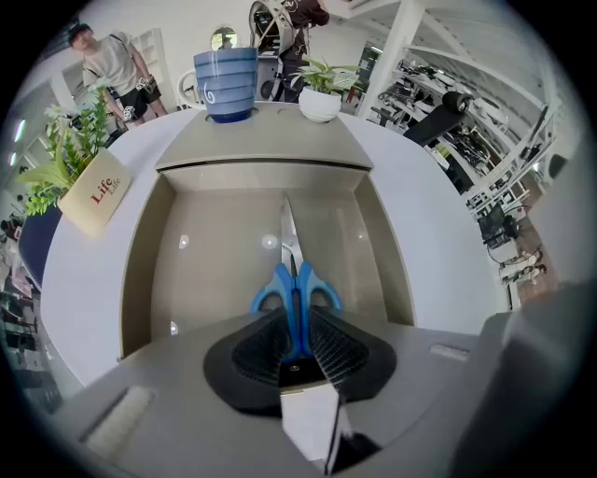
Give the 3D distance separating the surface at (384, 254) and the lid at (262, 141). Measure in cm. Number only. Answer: 16.8
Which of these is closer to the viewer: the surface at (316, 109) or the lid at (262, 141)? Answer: lid at (262, 141)
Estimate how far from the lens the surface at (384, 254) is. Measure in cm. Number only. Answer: 12.5
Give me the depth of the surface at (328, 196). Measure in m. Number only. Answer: 0.161
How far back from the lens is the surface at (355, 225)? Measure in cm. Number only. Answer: 15.0
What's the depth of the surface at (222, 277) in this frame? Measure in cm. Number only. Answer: 10.9
